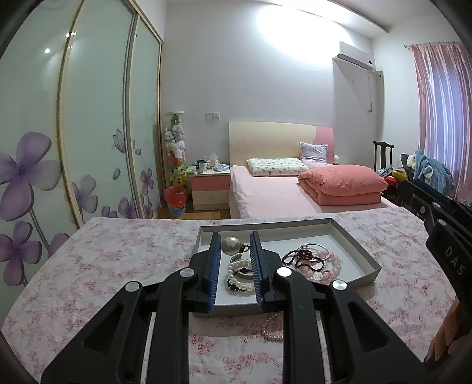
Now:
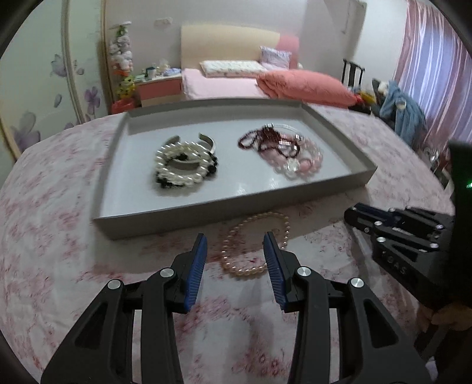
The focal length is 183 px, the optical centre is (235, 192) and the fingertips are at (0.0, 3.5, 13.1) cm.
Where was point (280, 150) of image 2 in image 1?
[310, 266]
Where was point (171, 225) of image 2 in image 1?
[237, 313]
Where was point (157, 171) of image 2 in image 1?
[229, 279]
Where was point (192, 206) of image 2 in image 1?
[254, 304]
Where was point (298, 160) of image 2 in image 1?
[321, 272]
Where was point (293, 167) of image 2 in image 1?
[317, 278]
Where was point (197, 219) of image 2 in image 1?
[253, 311]
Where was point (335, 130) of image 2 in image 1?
[354, 242]
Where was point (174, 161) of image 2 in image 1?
[239, 273]
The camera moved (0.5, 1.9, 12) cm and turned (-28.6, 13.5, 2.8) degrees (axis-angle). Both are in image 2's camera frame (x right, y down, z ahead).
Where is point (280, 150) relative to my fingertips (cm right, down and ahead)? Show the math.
Same point in image 1: (310, 266)
Lens distortion: too large to triangulate
Estimated depth ≈ 22.0 cm
Right of the camera ≈ 5.6 cm
Down from the camera ≈ -5.2 cm
Offset = (right, down, depth) - fingertips = (5.6, -5.2, 22.0) - (0.0, 3.5, 13.1) = (5.6, -8.7, 8.9) cm
Would the fingertips close on that exact spot? no
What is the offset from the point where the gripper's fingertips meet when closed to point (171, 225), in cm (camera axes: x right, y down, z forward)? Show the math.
Same point in image 1: (237, 313)
Lens distortion: too large to triangulate
Estimated depth ≈ 14.1 cm
Right of the camera ≈ -5.3 cm
Down from the camera ≈ 2.8 cm
Offset = (right, down, depth) - fingertips = (-5.3, 2.8, 14.1) - (0.0, 3.5, 13.1) = (-5.3, -0.7, 1.0) cm
Would the fingertips close on that exact spot? no
